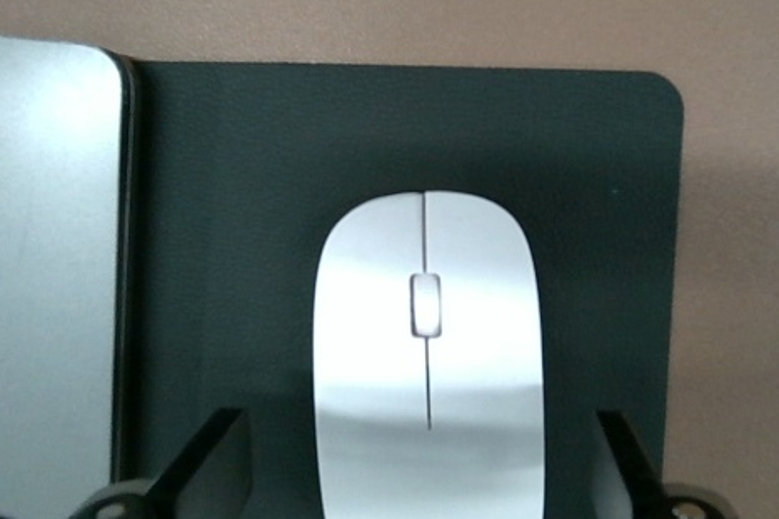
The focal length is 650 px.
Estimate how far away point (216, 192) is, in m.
0.176
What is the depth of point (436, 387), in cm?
16.9
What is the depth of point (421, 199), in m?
0.173
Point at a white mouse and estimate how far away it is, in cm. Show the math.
Location: (427, 314)
Opposite edges: (314, 394), (541, 394)
Apparent span = 541 - 314 = 227 px
Physical span ≈ 5.9 cm
Distance from the camera = focal length · physical span / apparent span = 650 · 5.9 / 227 = 16.9 cm
